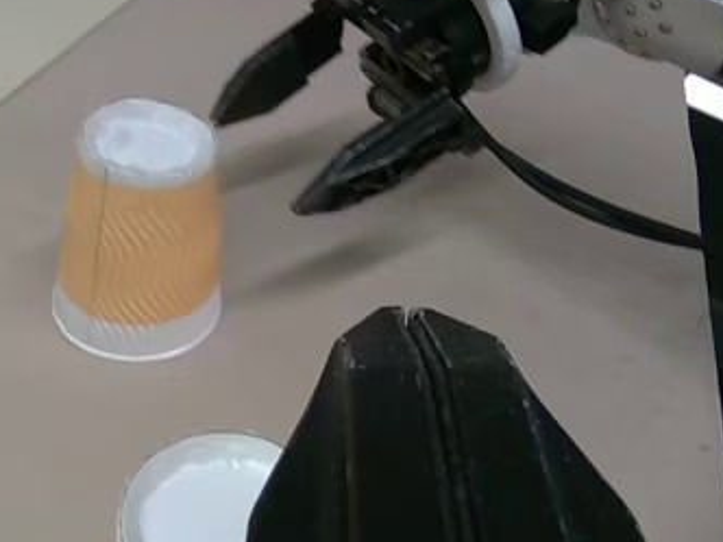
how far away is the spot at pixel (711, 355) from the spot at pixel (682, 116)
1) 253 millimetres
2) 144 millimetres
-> 1) 253 millimetres
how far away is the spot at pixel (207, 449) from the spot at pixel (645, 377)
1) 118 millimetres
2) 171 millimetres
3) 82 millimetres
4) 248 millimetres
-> 4) 248 millimetres
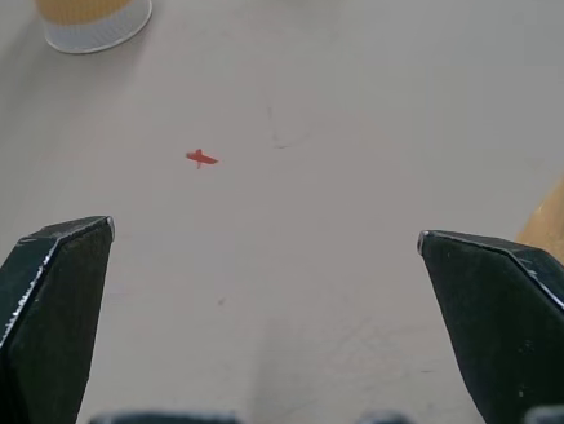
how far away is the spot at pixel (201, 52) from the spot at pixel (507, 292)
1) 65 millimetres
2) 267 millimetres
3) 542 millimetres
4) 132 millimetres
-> 2) 267 millimetres
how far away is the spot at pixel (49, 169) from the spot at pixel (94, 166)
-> 25 millimetres
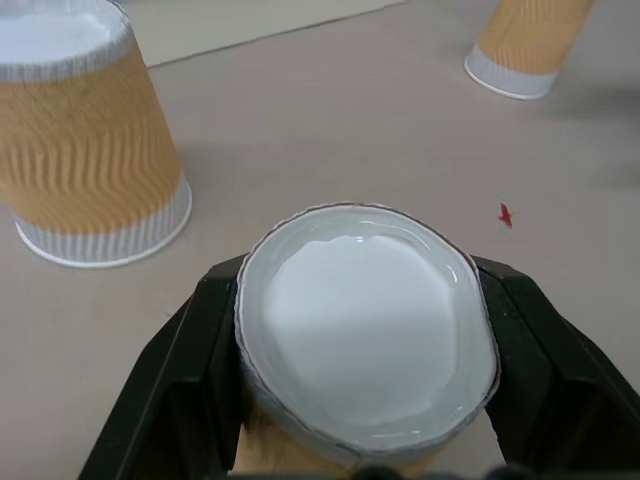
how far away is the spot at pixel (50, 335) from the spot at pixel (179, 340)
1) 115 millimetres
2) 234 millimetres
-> 1) 115 millimetres
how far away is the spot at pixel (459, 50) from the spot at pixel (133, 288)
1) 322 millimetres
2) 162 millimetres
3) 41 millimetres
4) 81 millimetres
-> 1) 322 millimetres
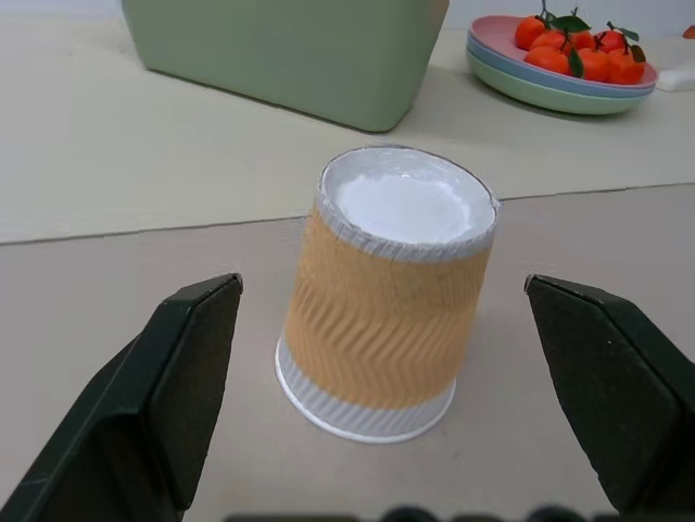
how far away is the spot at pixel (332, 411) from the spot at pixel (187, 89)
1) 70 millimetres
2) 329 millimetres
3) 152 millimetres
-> 2) 329 millimetres
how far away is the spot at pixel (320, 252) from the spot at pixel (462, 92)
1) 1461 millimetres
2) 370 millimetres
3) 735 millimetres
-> 2) 370 millimetres
